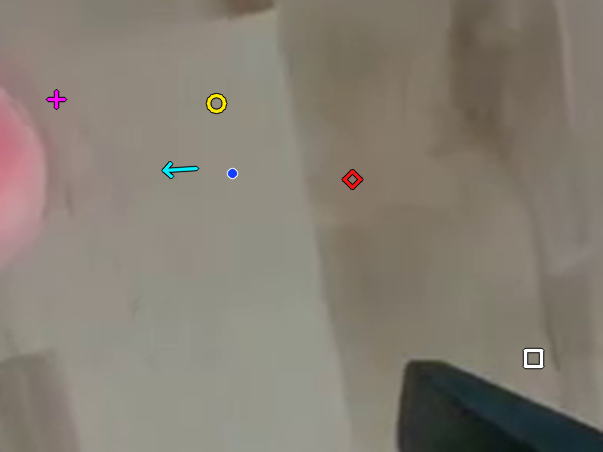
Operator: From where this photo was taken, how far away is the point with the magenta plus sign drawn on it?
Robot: 146 millimetres
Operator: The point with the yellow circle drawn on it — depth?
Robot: 154 millimetres
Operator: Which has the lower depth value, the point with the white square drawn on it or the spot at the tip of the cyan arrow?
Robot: the spot at the tip of the cyan arrow
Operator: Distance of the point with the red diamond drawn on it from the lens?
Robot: 163 millimetres
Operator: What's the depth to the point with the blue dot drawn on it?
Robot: 157 millimetres
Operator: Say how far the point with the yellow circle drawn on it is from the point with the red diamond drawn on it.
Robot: 25 millimetres
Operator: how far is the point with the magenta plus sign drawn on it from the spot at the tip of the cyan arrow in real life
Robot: 20 millimetres
